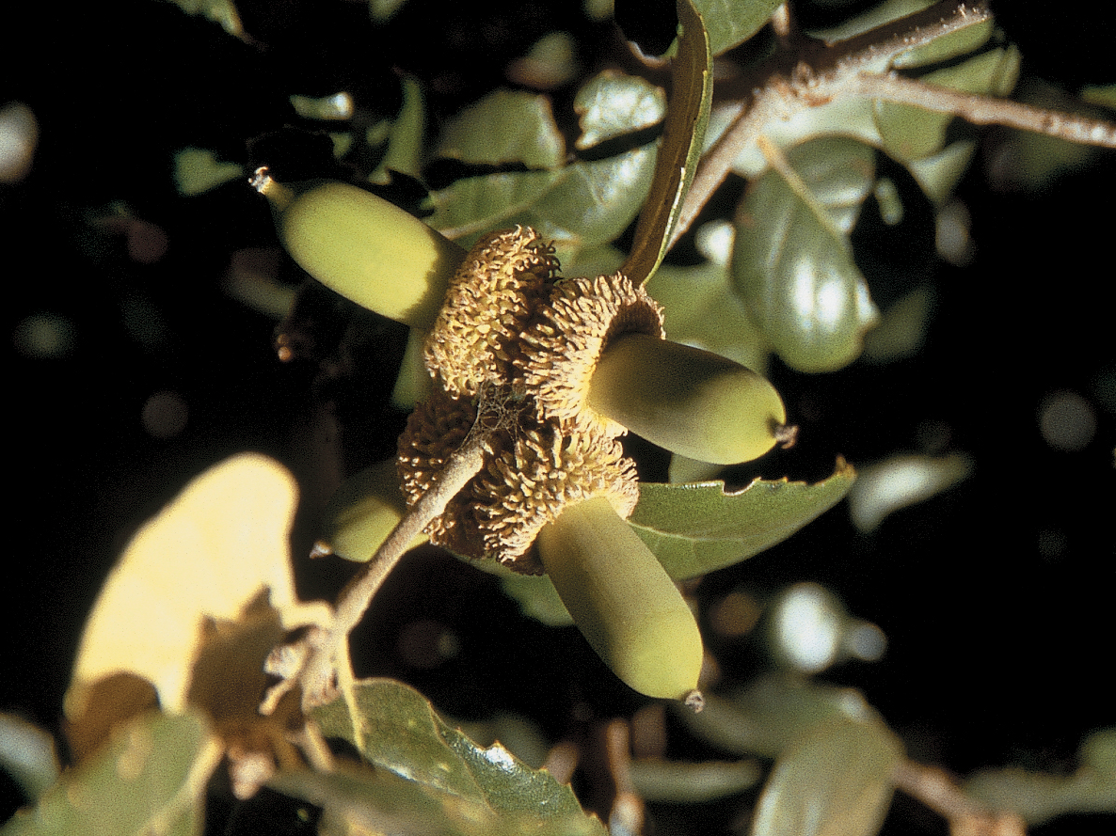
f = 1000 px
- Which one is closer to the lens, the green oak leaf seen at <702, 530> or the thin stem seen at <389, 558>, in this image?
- That's the thin stem.
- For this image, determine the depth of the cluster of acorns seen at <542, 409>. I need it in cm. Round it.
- Somewhere near 13 centimeters.
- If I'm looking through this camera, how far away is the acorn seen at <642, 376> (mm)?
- Depth: 121 millimeters.
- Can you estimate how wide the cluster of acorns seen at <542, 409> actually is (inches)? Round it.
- About 2 inches across.
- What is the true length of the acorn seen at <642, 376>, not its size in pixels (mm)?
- 34 millimeters, roughly.
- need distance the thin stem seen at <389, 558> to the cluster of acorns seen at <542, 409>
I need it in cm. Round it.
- Around 3 centimeters, point to point.
